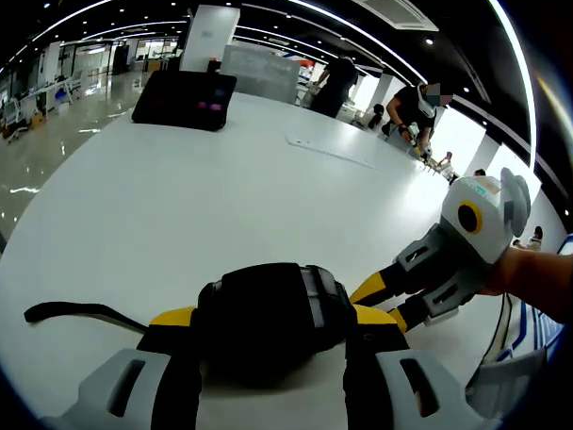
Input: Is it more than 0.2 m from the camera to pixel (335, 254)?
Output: yep
